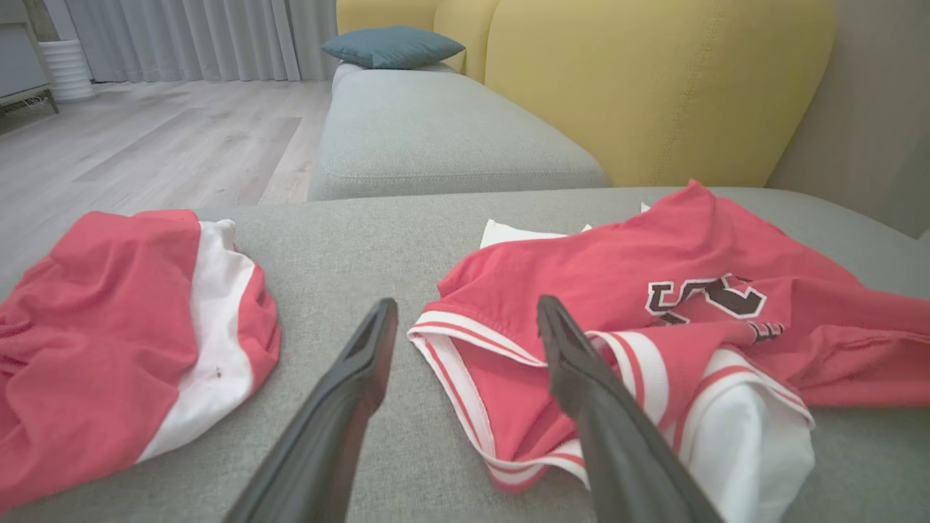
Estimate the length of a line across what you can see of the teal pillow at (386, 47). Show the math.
Real span ~ 63.9 cm
Opposite edges: (322, 47), (463, 47)
Apparent span = 463 - 322 = 141 px
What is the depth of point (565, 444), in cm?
16.1
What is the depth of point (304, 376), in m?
0.204
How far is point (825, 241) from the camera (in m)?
0.387
